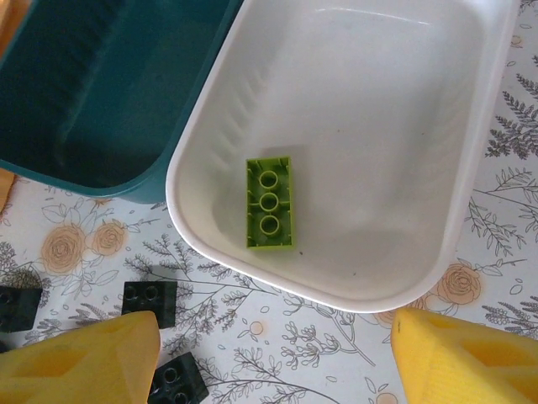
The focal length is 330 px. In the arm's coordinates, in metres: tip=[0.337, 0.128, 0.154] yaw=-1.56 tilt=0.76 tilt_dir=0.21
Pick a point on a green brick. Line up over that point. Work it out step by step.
Green brick: at (270, 204)
Where the gripper would land: (310, 314)
Gap right in the picture: about -0.023 m
Gap up in the picture: about 0.073 m
Picture right, in the arm's axes = (cos(yaw), sin(yaw)) = (cos(-1.56), sin(-1.56)) = (0.011, -1.000)
Picture up, in the arm's axes = (-sin(yaw), cos(yaw)) = (1.000, 0.011)
Move = gap right * picture right + gap up * picture up = -0.023 * (0.011, -1.000) + 0.073 * (1.000, 0.011) = (0.073, 0.024) m
Goal = tip + move = (0.337, 0.128) + (0.073, 0.024) = (0.410, 0.152) m
Distance to move = sqrt(0.073^2 + 0.024^2) = 0.077 m
Already lined up (within 0.02 m)? 0.077 >= 0.02, so no
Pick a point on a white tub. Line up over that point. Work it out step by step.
White tub: at (372, 92)
Where the gripper would land: (310, 314)
Gap right in the picture: about 0.057 m
Gap up in the picture: about 0.164 m
Picture right, in the arm's axes = (cos(yaw), sin(yaw)) = (cos(-1.56), sin(-1.56)) = (0.011, -1.000)
Picture up, in the arm's axes = (-sin(yaw), cos(yaw)) = (1.000, 0.011)
Move = gap right * picture right + gap up * picture up = 0.057 * (0.011, -1.000) + 0.164 * (1.000, 0.011) = (0.165, -0.055) m
Goal = tip + move = (0.337, 0.128) + (0.165, -0.055) = (0.502, 0.073) m
Distance to move = sqrt(0.165^2 + (-0.055)^2) = 0.174 m
Already lined up (within 0.02 m)? 0.174 >= 0.02, so no
